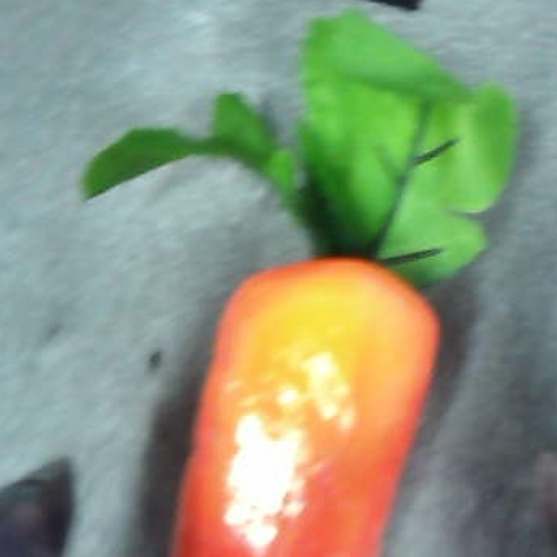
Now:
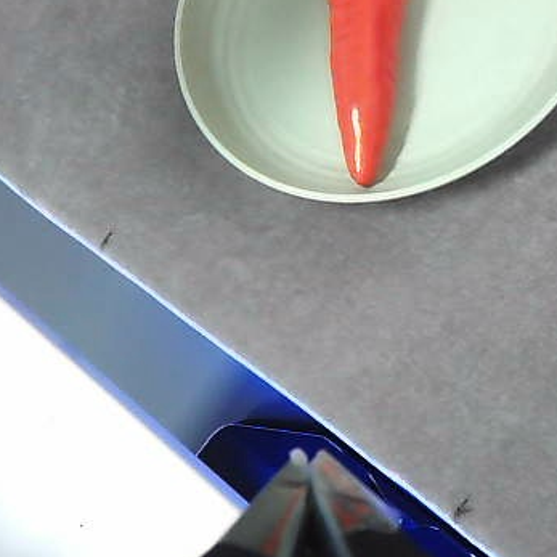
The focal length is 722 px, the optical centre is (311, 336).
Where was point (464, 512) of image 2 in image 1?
out of view
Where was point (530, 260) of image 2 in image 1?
out of view
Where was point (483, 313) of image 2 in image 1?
out of view
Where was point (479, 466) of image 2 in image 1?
out of view
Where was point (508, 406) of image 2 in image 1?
out of view
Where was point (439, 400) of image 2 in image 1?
out of view
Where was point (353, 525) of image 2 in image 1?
on the gripper
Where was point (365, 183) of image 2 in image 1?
out of view
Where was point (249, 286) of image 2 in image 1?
out of view
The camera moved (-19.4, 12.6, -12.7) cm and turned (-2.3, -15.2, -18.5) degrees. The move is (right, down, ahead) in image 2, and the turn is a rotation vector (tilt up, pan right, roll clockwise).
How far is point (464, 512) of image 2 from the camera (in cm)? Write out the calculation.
Match in image 1: out of view, so can't triangulate
Depth by eye: about 28.6 cm
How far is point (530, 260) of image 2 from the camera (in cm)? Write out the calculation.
Match in image 1: out of view, so can't triangulate
Depth by eye: about 30.2 cm
